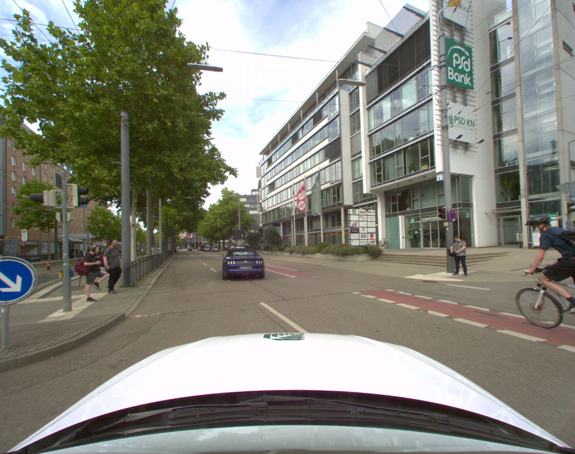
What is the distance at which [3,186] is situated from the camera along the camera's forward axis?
41177 mm

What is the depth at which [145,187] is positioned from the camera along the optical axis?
13.6 meters

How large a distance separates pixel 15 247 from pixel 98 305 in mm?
47116

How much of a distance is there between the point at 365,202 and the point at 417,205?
24.9 feet

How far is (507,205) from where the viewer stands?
2302 centimetres

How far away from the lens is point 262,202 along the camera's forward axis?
6533 centimetres

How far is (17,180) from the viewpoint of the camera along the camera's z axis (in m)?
45.0

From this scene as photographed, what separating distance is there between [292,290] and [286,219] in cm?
4378

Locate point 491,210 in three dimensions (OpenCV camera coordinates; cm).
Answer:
(1841, -147, 2324)

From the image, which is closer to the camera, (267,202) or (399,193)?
(399,193)

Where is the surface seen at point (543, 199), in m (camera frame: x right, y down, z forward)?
(18.96, -2.01, 19.21)

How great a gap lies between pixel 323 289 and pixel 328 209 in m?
30.3

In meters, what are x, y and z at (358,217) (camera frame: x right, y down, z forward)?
(5.73, -0.73, 20.65)

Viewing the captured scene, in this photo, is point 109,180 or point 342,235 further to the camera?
point 342,235

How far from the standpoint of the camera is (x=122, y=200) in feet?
31.0

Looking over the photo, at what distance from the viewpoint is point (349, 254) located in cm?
1996

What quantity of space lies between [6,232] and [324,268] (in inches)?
2223

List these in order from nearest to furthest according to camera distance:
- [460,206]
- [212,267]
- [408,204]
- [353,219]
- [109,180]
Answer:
[109,180], [212,267], [353,219], [460,206], [408,204]

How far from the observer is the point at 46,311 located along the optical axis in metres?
6.30

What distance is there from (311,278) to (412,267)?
6.79 meters

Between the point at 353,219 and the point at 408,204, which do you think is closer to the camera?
the point at 353,219

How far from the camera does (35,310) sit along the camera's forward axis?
630 cm

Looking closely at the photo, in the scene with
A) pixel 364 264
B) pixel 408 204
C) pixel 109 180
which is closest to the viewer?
pixel 109 180
